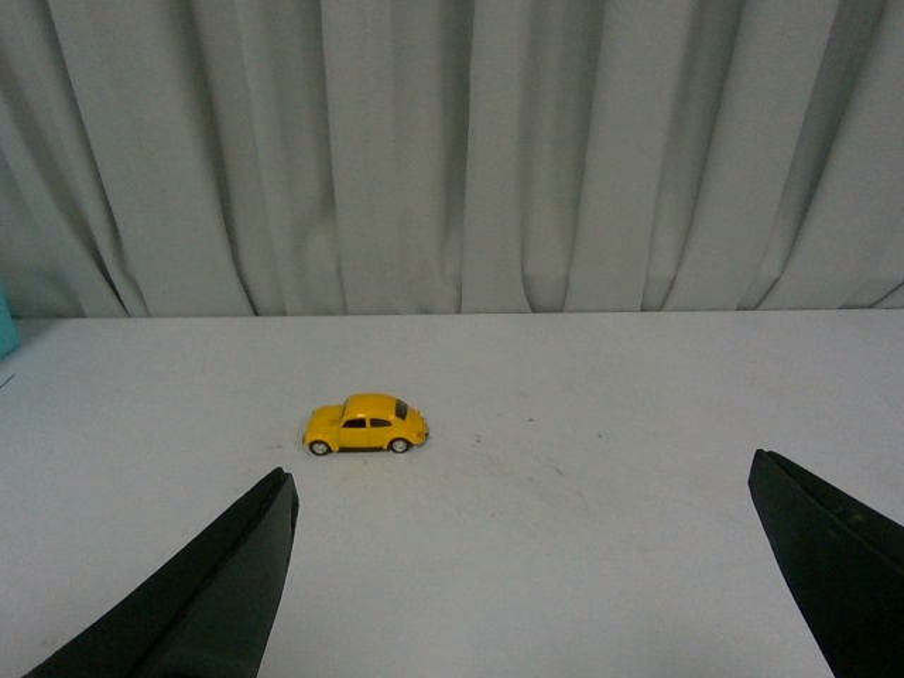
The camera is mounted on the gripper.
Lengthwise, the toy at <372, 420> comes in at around 96 mm.
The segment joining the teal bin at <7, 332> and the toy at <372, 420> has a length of 479 mm.
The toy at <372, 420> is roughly 46 mm across.
